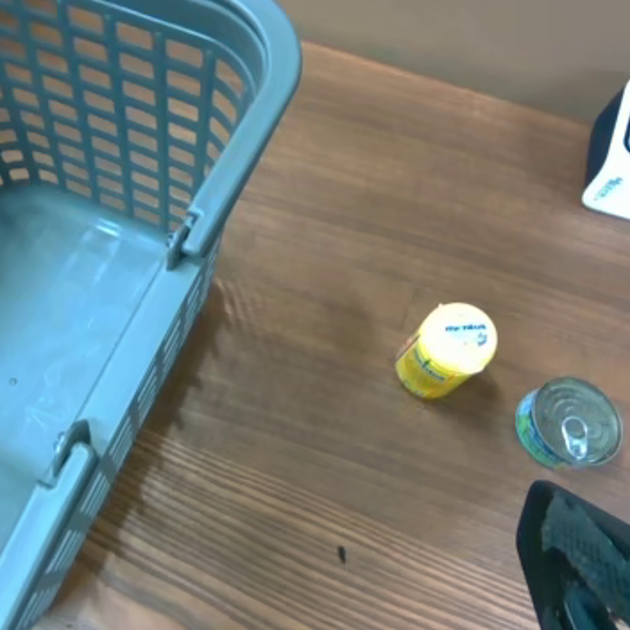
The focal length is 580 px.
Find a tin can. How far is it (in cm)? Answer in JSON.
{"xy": [570, 423], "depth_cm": 47.9}
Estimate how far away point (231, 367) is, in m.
0.524
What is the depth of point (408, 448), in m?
0.499
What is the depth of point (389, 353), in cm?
53.5
